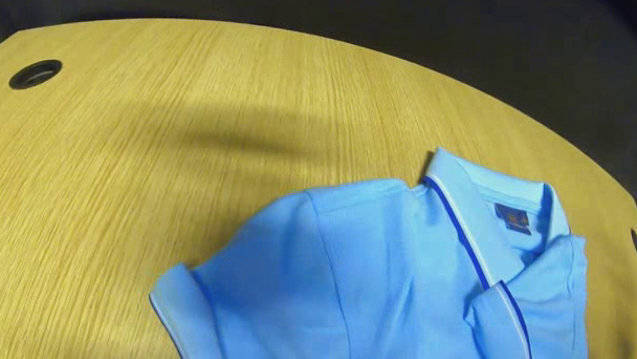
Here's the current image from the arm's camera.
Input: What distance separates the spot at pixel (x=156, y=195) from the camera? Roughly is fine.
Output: 18 cm
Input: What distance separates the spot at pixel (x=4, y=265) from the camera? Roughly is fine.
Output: 12 cm
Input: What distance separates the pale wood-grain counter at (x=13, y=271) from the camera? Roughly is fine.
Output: 12 cm
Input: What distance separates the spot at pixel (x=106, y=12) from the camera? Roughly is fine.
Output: 32 cm
